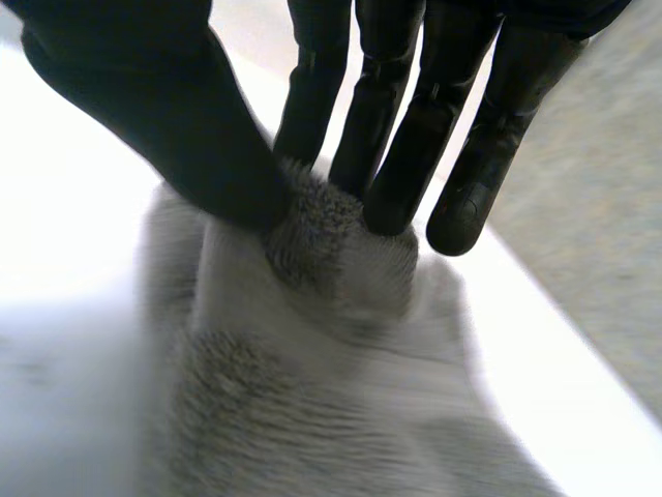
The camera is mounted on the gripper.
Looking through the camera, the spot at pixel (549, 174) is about 72 cm away.
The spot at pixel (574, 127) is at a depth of 71 cm.
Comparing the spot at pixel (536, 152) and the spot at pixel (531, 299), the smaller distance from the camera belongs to the spot at pixel (531, 299).
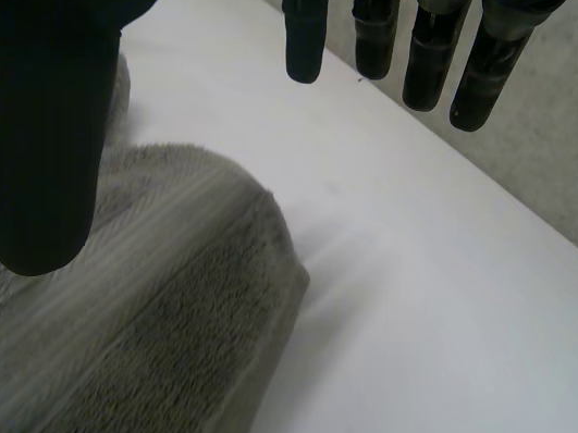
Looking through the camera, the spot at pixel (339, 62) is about 68 cm away.
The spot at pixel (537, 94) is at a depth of 56 cm.
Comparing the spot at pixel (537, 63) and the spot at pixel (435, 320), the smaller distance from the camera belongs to the spot at pixel (435, 320).
